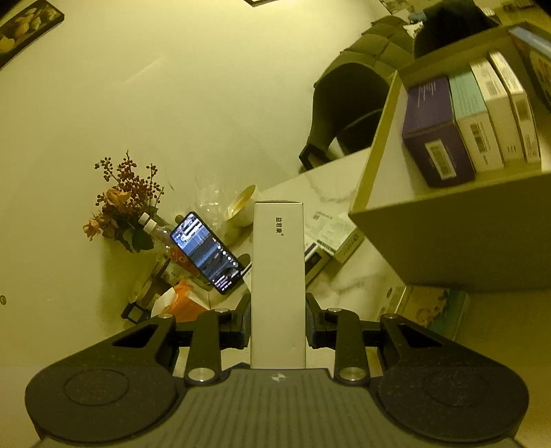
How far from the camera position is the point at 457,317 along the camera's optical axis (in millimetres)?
154

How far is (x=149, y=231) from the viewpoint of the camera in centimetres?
51.8

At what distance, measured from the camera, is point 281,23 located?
1169mm

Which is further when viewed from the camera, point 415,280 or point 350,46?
point 350,46

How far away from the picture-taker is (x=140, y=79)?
73.2cm

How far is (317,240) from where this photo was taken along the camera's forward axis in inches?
14.54

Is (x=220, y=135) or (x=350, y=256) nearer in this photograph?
(x=350, y=256)

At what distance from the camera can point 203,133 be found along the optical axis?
34.69 inches

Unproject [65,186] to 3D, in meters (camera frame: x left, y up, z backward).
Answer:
(0.662, 0.161, -0.587)

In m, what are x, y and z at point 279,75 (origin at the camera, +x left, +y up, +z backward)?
(-0.012, 0.821, -1.123)

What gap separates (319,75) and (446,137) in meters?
1.396

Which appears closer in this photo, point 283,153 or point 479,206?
point 479,206

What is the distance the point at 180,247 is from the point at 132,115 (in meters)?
0.591

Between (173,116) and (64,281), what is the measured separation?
26.59 inches

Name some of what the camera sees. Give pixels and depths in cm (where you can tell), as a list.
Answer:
- bowl (241, 207)
- colourful flat box (427, 307): 17.9 cm
- phone (207, 252): 49.4 cm
- open cardboard box (444, 238): 14.0 cm

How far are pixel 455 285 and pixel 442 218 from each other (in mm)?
85

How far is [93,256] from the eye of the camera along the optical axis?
635 mm

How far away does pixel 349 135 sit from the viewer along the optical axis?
1.202m
